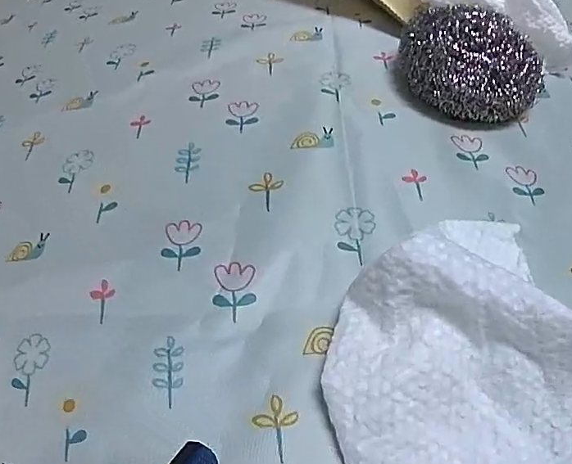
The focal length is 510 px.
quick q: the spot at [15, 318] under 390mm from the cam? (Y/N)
Y.
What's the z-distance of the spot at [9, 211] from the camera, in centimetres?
Close to 21.4cm.
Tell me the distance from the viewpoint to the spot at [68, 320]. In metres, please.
Looks like 0.177m.
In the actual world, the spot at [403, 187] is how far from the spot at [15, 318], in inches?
My estimate is 6.7in.
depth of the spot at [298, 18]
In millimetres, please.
304mm.
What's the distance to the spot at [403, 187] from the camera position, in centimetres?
20.8cm from the camera.
